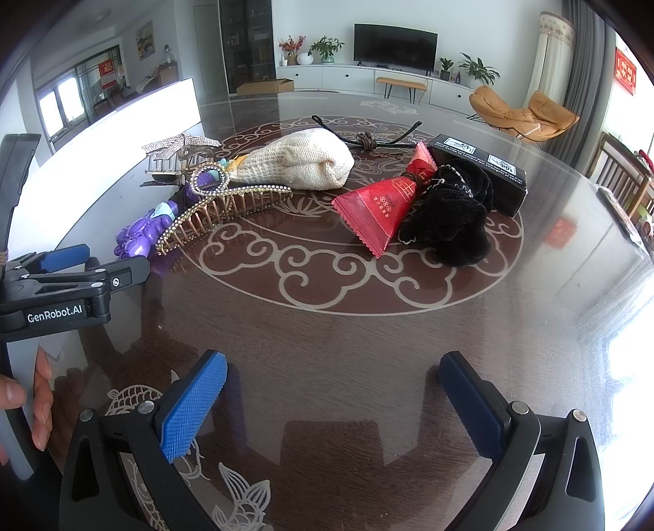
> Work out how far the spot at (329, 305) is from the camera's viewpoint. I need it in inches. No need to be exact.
5 in
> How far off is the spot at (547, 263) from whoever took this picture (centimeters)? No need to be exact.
15 cm
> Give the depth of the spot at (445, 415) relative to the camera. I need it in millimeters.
95 mm
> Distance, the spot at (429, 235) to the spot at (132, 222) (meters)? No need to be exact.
0.26 m
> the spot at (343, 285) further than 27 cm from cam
No
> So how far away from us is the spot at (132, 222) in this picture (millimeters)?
182 mm
